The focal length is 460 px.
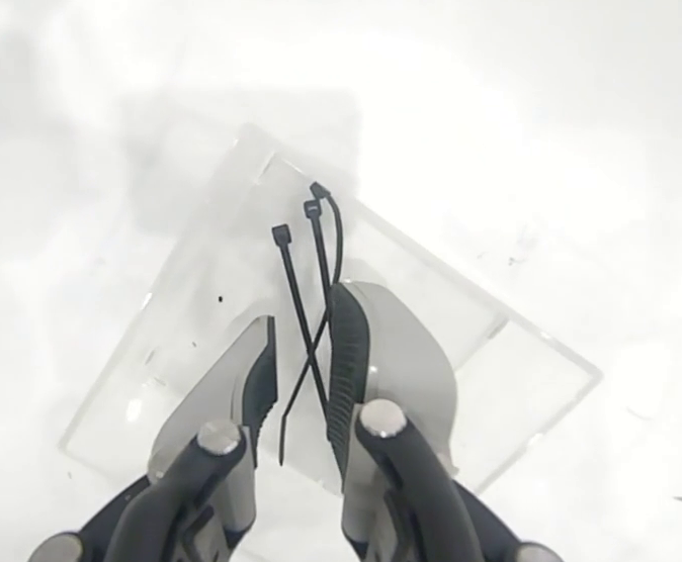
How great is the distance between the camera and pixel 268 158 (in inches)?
5.11

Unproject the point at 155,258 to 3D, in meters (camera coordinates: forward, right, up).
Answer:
(0.134, -0.058, 0.006)

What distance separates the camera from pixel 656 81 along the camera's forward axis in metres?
0.13

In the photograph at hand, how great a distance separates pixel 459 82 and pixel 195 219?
0.08 meters

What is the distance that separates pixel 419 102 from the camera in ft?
0.42

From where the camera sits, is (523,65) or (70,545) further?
(523,65)

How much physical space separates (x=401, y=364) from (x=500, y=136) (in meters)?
0.07

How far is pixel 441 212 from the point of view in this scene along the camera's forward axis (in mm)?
135

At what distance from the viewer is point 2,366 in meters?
0.14

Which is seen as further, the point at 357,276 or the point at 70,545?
the point at 357,276

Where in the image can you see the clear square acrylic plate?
(521, 384)

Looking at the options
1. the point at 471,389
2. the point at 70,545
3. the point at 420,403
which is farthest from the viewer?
the point at 471,389

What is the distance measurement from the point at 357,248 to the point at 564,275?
62mm

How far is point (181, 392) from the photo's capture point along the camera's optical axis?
0.14 m

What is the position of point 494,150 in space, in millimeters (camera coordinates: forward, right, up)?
(132, 41, 35)

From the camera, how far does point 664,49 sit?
128 millimetres

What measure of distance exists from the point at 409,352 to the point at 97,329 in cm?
10.2

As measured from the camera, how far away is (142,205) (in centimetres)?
13.1
